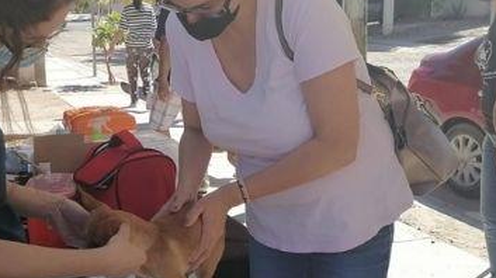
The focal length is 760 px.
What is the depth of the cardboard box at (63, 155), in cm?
411.7
